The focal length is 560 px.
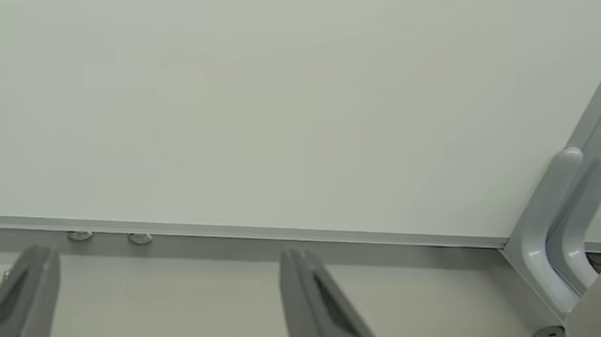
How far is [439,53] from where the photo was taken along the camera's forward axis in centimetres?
77.9

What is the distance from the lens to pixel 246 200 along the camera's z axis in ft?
2.667

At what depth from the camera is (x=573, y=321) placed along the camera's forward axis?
707mm

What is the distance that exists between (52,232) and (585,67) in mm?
774

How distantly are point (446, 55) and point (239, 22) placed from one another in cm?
26.6

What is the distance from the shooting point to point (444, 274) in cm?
98.5

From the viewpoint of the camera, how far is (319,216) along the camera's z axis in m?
0.859

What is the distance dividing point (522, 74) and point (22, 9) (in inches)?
24.72

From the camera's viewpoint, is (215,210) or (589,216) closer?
(215,210)

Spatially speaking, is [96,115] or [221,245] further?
[221,245]

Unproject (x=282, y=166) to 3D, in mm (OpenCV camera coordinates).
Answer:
(-26, -2, 802)

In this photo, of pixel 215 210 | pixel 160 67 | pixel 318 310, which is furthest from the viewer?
pixel 215 210

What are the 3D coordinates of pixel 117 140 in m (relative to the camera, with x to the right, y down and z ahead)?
(-0.239, -0.042, 0.720)

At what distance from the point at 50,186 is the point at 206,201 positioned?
225 mm

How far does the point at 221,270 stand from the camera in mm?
866

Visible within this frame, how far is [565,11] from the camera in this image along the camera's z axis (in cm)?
79.4

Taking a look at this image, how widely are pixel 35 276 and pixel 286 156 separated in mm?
702

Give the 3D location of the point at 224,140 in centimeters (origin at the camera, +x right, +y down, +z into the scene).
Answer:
(-10.1, -3.8, 76.0)

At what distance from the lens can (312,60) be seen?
29.11 inches

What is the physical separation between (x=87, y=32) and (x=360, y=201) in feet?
1.482

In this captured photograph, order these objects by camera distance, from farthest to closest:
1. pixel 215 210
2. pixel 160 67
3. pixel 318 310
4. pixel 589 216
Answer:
pixel 589 216 > pixel 215 210 > pixel 160 67 > pixel 318 310

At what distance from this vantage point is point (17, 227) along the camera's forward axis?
0.743 m

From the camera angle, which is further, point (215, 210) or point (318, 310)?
point (215, 210)
